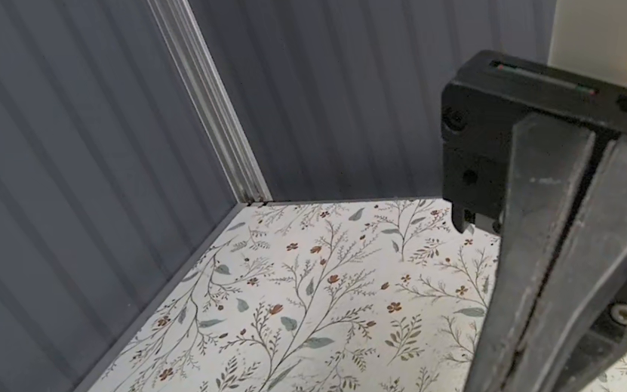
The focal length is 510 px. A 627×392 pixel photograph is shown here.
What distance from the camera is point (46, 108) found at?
68.0 cm

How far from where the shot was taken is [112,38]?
757 millimetres

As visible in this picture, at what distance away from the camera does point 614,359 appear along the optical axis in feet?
0.418

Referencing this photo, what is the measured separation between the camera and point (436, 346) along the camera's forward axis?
0.506m

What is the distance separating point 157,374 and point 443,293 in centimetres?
32.6

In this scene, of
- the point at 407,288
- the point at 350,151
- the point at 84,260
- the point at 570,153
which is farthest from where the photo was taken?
the point at 350,151

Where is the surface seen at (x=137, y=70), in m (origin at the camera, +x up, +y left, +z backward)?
(0.155, 0.218, -0.788)

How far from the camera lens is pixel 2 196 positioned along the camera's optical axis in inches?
25.10

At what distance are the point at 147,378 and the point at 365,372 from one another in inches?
9.93

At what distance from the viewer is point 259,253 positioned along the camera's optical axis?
761 millimetres

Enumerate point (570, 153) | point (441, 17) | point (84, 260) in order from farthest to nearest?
point (84, 260) → point (441, 17) → point (570, 153)

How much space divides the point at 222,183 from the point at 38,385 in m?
0.369

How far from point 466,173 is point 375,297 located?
0.456 meters

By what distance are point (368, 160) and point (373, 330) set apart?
0.329 m

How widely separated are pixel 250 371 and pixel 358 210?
277 mm

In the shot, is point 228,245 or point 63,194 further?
point 228,245

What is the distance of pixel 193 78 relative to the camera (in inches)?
33.76

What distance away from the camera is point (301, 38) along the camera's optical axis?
766mm

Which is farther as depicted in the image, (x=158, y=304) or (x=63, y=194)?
(x=158, y=304)

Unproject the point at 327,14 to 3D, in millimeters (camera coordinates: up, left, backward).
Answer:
(230, -28, -729)

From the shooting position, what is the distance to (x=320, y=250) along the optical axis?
0.716m

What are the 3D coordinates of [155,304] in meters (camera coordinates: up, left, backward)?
(-0.135, 0.192, -0.752)

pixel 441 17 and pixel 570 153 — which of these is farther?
pixel 441 17
